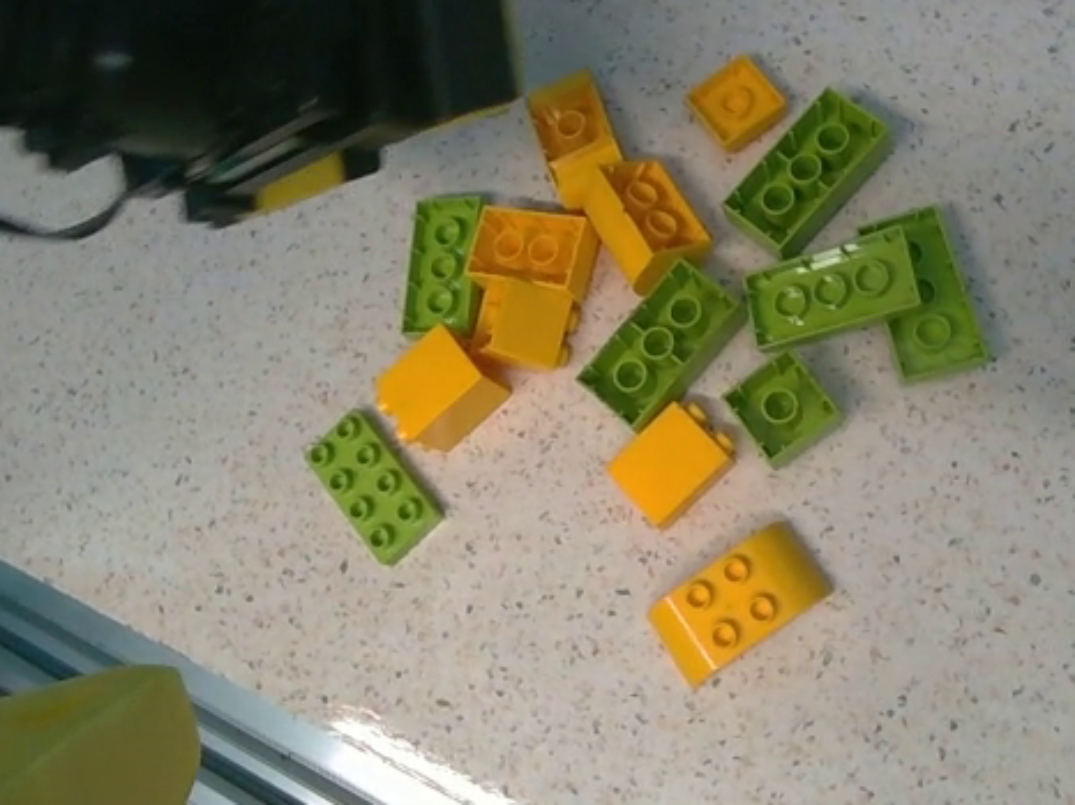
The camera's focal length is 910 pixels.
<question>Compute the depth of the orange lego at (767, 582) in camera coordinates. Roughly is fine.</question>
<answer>32 cm or so.</answer>
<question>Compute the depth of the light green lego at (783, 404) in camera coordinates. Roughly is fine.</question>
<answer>34 cm or so.</answer>
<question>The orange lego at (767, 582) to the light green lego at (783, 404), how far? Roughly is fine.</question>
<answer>Looks like 7 cm.</answer>
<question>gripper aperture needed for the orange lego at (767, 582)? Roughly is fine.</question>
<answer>I'd estimate 3 cm.</answer>
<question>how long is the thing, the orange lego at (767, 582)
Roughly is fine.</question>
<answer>Roughly 6 cm.</answer>
